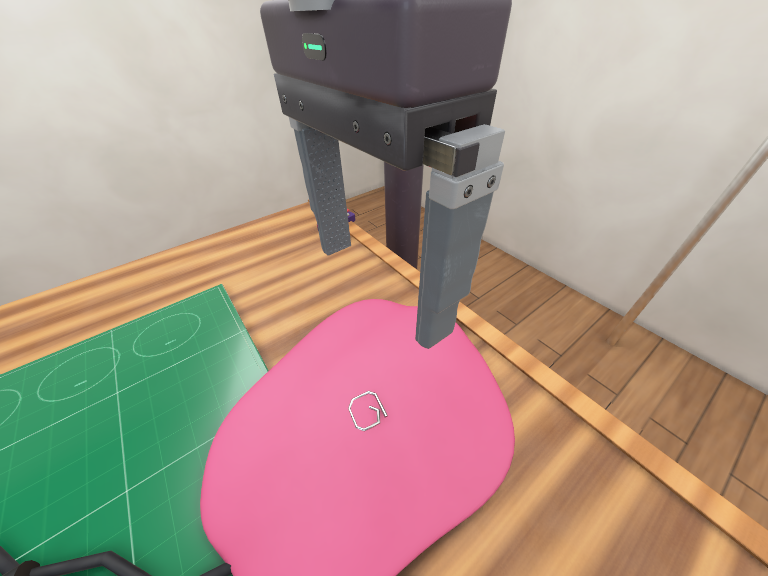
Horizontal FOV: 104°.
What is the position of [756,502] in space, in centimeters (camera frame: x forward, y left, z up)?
(87.7, -109.6, -63.1)

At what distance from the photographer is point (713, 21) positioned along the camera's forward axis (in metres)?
0.852

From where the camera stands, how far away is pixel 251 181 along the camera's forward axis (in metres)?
1.856

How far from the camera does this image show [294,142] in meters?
1.887

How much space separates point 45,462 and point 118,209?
168.7 cm

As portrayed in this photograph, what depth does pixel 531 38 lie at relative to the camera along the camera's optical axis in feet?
4.008

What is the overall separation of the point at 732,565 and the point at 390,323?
380 mm

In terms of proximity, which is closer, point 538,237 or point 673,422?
point 673,422

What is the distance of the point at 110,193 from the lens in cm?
148.4

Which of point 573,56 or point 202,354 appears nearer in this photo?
point 202,354

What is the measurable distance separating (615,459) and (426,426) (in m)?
0.199

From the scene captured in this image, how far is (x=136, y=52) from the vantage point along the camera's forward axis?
128.9 centimetres

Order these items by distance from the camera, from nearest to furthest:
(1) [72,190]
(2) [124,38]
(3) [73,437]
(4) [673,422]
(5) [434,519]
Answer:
(5) [434,519] < (3) [73,437] < (4) [673,422] < (2) [124,38] < (1) [72,190]

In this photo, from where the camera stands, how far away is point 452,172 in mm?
104

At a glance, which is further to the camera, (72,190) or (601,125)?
(72,190)

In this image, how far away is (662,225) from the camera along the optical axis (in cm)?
114.3

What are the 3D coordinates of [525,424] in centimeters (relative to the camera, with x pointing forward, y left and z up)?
(34.1, -16.2, -15.6)

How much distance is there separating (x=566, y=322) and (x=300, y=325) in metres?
1.355

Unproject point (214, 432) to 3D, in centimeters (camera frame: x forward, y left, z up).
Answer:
(33.6, 19.1, -16.3)

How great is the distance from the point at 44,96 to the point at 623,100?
7.355 feet

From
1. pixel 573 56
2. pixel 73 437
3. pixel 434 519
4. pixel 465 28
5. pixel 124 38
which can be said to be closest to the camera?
pixel 465 28

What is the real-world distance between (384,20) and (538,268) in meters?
1.797

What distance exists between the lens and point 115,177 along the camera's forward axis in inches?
57.61
